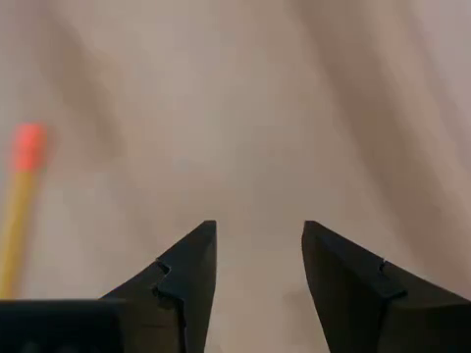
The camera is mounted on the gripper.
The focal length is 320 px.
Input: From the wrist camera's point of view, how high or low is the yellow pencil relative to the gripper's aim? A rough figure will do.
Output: up 18mm
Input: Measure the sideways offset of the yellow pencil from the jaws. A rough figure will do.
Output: left 118mm
